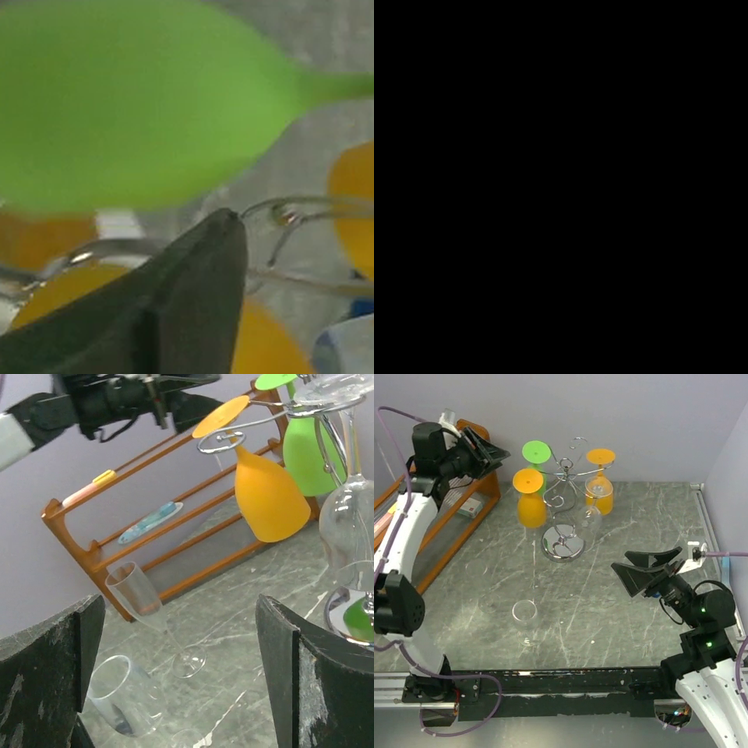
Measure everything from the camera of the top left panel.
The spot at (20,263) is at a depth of 47.1 centimetres.
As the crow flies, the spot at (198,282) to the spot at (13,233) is 37.3 centimetres.
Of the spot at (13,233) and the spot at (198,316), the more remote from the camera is the spot at (13,233).
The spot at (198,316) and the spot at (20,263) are 37.1 centimetres apart.
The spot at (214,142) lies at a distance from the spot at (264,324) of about 6.8 centimetres.
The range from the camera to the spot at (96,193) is 24.9 centimetres.
